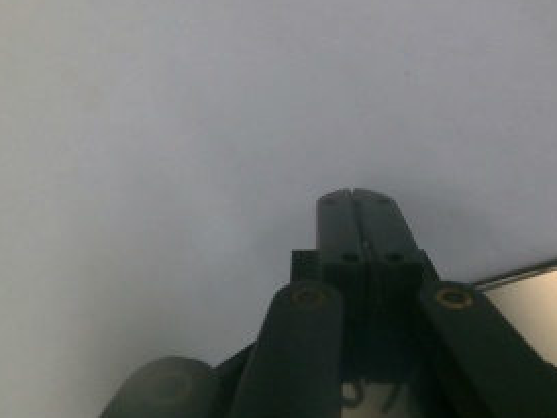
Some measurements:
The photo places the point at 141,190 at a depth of 13.2 cm.
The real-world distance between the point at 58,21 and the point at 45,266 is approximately 8.0 cm.
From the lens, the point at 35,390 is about 13.7 cm away.
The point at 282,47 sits 12.2 cm from the camera.
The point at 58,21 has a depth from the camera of 15.1 cm.
